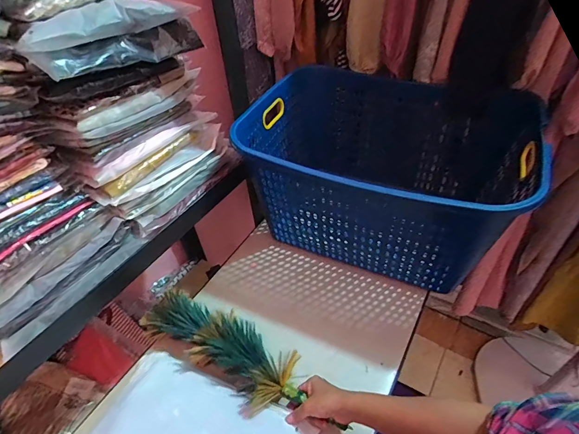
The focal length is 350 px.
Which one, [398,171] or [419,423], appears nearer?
[419,423]

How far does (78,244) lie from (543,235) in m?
1.048

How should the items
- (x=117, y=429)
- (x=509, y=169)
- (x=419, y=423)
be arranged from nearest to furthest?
1. (x=419, y=423)
2. (x=117, y=429)
3. (x=509, y=169)

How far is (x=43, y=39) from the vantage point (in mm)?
455

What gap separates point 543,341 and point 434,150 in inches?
31.98

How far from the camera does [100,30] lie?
0.501 metres

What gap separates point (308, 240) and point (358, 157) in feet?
1.106

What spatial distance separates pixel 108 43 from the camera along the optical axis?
1.752 ft

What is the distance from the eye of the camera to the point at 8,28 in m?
0.480

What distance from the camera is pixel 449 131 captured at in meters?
0.820

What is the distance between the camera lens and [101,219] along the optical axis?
2.109 ft

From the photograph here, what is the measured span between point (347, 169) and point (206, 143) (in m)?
0.439

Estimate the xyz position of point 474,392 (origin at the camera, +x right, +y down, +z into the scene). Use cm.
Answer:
(64.3, 60.7, 120.8)

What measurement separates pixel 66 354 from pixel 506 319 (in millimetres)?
1362

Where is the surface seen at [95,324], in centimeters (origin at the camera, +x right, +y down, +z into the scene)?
(-56.8, 31.5, 102.2)

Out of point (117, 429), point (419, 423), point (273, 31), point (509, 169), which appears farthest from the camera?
point (273, 31)

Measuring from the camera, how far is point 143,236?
660mm

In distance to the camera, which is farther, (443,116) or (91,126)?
(443,116)

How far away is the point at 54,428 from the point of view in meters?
0.863

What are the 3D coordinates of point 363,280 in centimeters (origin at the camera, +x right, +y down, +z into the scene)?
(16.4, 14.2, 77.8)

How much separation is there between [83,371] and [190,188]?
0.665m

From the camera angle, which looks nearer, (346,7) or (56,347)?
(346,7)

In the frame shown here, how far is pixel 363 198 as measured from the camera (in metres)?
0.593
